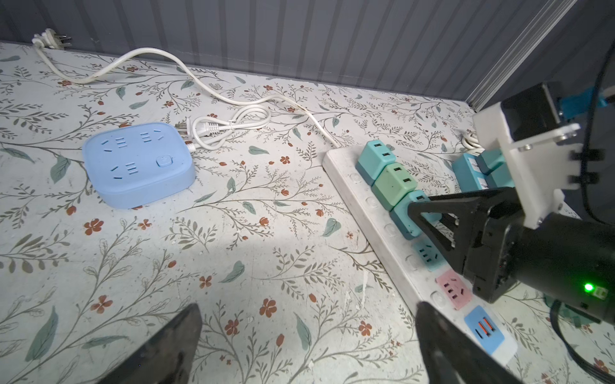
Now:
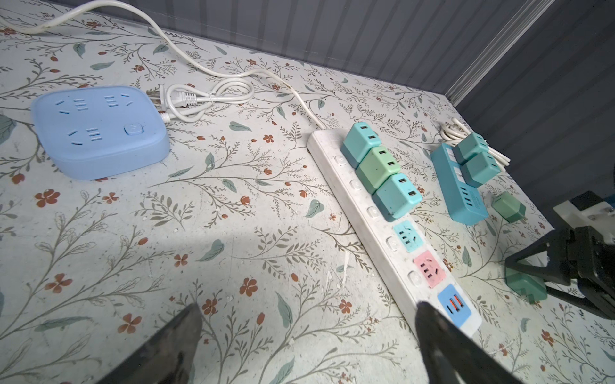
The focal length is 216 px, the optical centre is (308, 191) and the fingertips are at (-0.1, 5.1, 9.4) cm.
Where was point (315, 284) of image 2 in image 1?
[333, 305]
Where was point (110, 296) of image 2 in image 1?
[144, 317]
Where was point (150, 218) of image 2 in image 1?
[178, 242]
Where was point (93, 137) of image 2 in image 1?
[131, 170]
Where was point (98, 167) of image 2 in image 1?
[135, 197]
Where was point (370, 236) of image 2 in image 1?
[388, 255]
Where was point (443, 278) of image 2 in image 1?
[470, 299]
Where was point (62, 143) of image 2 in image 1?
[106, 178]
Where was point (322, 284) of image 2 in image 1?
[341, 305]
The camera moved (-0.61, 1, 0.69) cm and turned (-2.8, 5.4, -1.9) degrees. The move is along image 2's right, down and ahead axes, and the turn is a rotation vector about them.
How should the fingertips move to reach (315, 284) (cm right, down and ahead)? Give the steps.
Same point in image 1: (333, 305)
Lens distortion: small
Without the rotation = (333, 305) rotated by (2.8, -5.4, 1.9) degrees = (309, 292)
Parallax in y = 292 − 284 = 8 px, too small to triangulate
Estimated depth ≈ 23.5 cm
Right of the camera ≈ 0.8 cm
Down from the camera ≈ 9.4 cm
From the fingertips = (right, down, depth) − fingertips = (0.8, 9.4, 23.5) − (-0.1, 5.1, 9.4) = (0.9, 4.3, 14.1) cm
If I closed now, would that point be between the fingertips? no
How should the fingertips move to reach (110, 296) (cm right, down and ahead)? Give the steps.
Same point in image 1: (144, 317)
Lens distortion: small, but non-square pixels can throw off triangulation
Estimated depth ≈ 17.5 cm
Right of the camera ≈ -16.0 cm
Down from the camera ≈ 8.0 cm
From the fingertips = (right, down, depth) − fingertips = (-16.0, 8.0, 17.5) − (-0.1, 5.1, 9.4) = (-15.9, 2.9, 8.1) cm
If I closed now, would that point be between the fingertips? no
